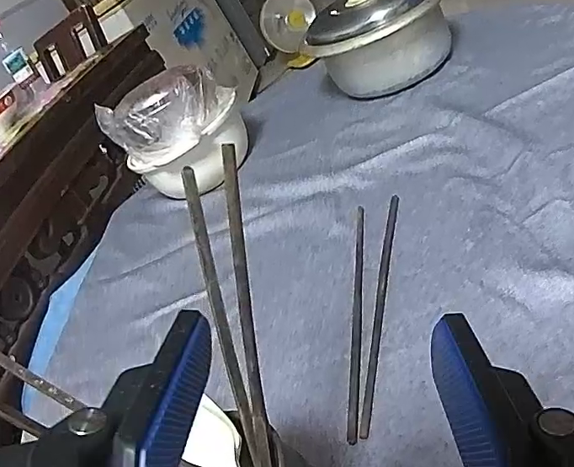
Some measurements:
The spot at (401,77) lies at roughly 62.5 centimetres from the camera.
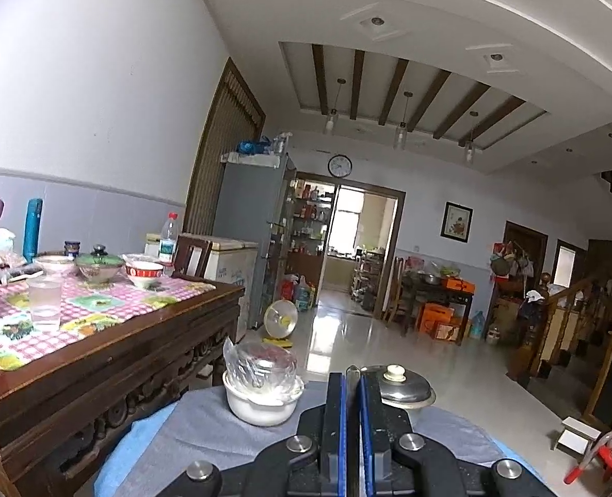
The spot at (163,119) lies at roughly 195.0 centimetres from the camera.
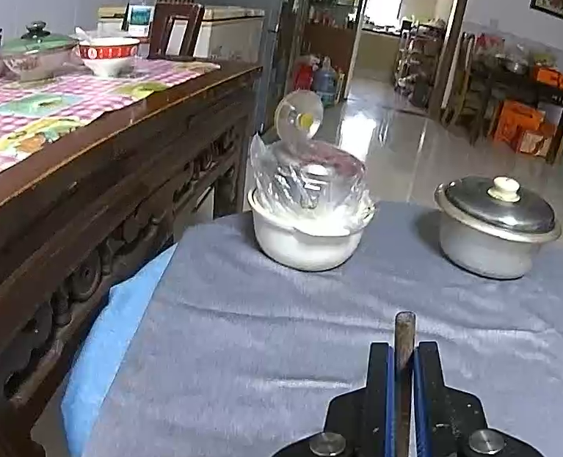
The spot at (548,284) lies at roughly 65.3 centimetres from the camera.
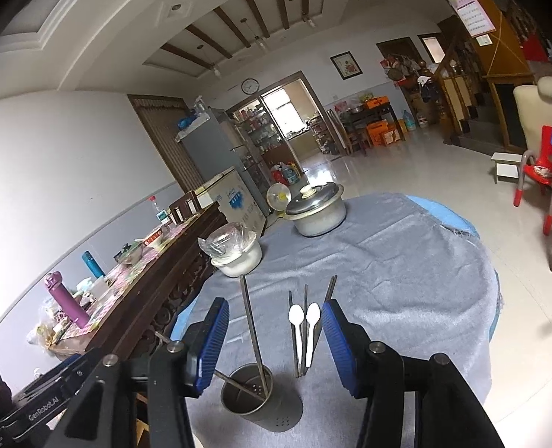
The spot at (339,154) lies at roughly 465.3 centimetres from the camera.
